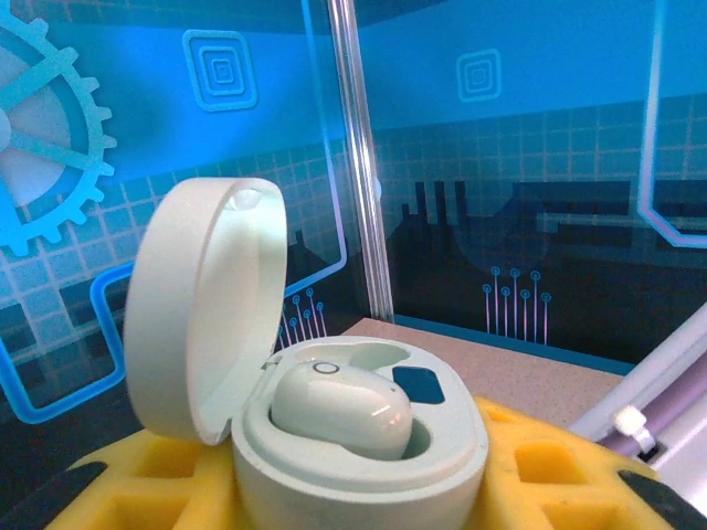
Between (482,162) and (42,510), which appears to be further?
(482,162)

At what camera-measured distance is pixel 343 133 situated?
86.6 cm

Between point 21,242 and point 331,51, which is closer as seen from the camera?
point 21,242

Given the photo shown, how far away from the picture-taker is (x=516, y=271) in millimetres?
776

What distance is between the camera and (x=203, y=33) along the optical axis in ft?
2.065

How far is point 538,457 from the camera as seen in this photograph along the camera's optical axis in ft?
0.217

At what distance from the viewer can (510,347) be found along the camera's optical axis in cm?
80.5

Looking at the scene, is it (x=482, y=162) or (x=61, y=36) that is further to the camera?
(x=482, y=162)

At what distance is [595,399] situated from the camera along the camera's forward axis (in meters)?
0.622

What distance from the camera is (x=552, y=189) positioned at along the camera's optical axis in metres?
0.688

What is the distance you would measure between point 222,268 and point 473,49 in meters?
0.745

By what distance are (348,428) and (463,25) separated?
777 mm

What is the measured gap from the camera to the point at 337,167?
0.866 metres

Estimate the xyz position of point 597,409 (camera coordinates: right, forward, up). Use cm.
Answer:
(8.6, 15.0, -5.1)

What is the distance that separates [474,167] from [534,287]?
0.239 metres

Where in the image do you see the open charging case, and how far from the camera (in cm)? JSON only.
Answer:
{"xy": [354, 469], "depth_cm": 5.1}

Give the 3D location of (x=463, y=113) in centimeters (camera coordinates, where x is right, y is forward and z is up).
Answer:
(19.0, 74.1, 26.1)

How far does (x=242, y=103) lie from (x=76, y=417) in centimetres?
51.2
